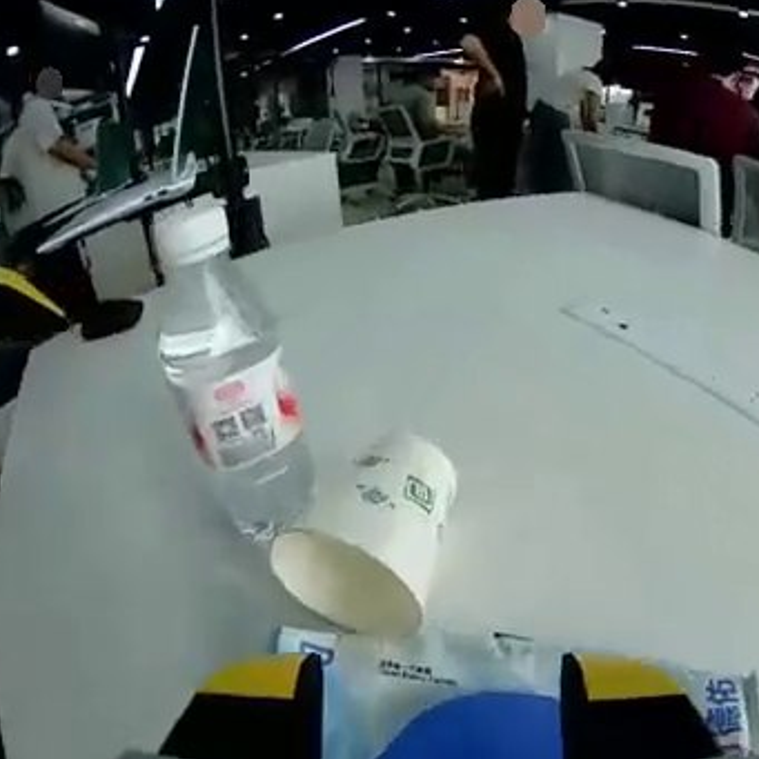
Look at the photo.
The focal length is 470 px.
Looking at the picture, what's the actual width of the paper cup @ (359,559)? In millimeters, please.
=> 64 mm
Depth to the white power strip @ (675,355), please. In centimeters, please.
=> 42.9 cm
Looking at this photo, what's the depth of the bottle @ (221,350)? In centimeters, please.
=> 18.7 cm
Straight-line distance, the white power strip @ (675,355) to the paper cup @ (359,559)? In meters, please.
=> 0.390 m
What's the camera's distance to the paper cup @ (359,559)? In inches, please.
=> 7.9 in
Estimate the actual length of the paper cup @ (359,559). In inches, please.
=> 3.9 in
